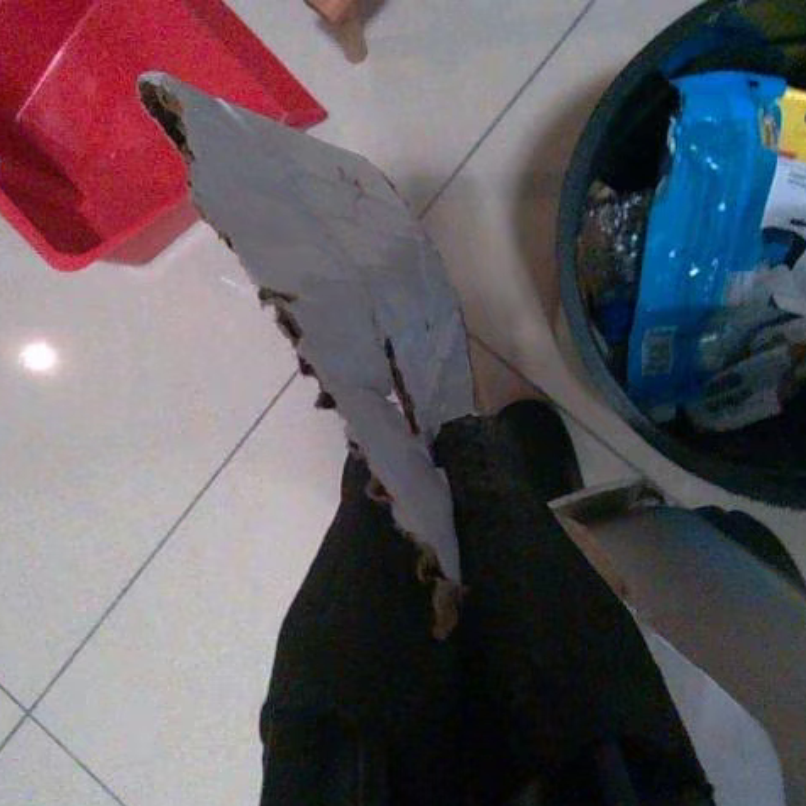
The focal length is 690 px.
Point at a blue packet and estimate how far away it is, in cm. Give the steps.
Location: (703, 232)
Opposite edges: (680, 401), (732, 72)
Size in pixels = √((732 − 680)² + (401 − 72)²) = 333 px
Actual size ≈ 20.9 cm
Distance from the camera = focal length × actual size / size in pixels = 690 × 20.9 / 333 = 43.3 cm
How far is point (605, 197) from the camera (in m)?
0.455
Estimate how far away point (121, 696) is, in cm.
64.2
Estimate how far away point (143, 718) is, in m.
0.640
